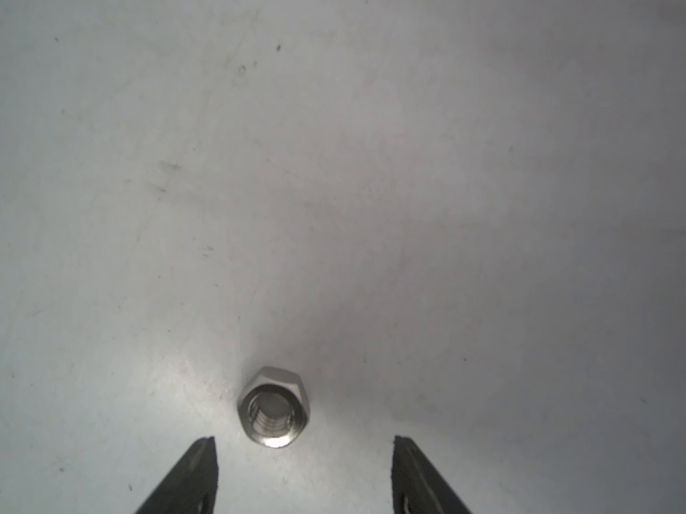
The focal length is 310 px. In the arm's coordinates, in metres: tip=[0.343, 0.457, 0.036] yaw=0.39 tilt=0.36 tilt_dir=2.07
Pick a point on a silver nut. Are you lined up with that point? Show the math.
Silver nut: pixel (273, 409)
Spot straight below the gripper: (311, 430)
Error right in the picture ~ -0.013 m
Error up in the picture ~ 0.008 m
Picture right, in the arm's axes = (cos(yaw), sin(yaw)) = (cos(0.39), sin(0.39)) = (0.925, 0.380)
Picture up, in the arm's axes = (-sin(yaw), cos(yaw)) = (-0.380, 0.925)
Move = error right * picture right + error up * picture up = -0.013 * (0.925, 0.380) + 0.008 * (-0.380, 0.925) = (-0.015, 0.002) m
Target = tip + move = (0.343, 0.457) + (-0.015, 0.002) = (0.328, 0.459) m
Length of the move = sqrt((-0.015)**2 + 0.002**2) = 0.015 m
Lined up (within 0.02 m)? 0.015 < 0.02, so yes
